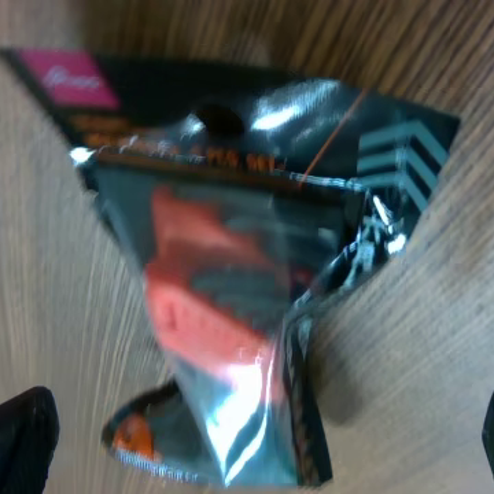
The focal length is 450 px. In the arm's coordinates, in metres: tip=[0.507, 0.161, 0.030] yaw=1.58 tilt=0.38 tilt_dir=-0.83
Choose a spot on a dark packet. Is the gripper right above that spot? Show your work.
Dark packet: pixel (257, 169)
Where the gripper would land: (291, 342)
Gap right in the picture ≈ -0.012 m
Gap up in the picture ≈ 0.040 m
Picture right, in the arm's axes = (cos(yaw), sin(yaw)) = (cos(1.58), sin(1.58)) = (-0.009, 1.000)
Picture up, in the arm's axes = (-sin(yaw), cos(yaw)) = (-1.000, -0.009)
Move = gap right × picture right + gap up × picture up = -0.012 × (-0.009, 1.000) + 0.040 × (-1.000, -0.009) = (-0.040, -0.012) m
Target = tip + move = (0.507, 0.161) + (-0.040, -0.012) = (0.467, 0.149) m
Distance to move = √((-0.040)² + (-0.012)²) = 0.042 m
Lined up (within 0.02 m)? 0.042 ≥ 0.02, so no
